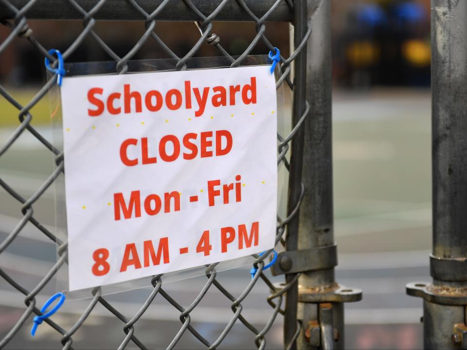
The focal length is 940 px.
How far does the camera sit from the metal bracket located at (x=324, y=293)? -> Approximately 1143 mm.
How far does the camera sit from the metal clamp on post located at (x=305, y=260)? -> Approximately 1131 mm.
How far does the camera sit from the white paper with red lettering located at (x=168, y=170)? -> Approximately 968 mm.
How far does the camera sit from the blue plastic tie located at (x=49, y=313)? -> Approximately 925 mm.
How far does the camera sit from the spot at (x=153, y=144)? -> Approximately 957 mm.
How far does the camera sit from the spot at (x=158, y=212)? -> Approximately 969 mm.
